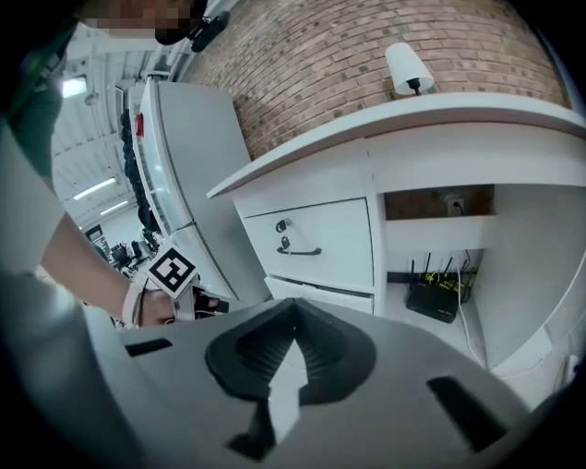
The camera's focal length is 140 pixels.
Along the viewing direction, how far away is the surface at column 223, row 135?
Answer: About 26.7in from the camera.
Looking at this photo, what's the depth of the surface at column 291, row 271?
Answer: Roughly 13.7in from the viewpoint.
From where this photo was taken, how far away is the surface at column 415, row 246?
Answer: Maybe 20.5in.
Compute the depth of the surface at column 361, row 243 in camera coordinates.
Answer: Somewhere near 8.2in.
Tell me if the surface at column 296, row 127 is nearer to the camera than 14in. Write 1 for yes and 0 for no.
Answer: 0
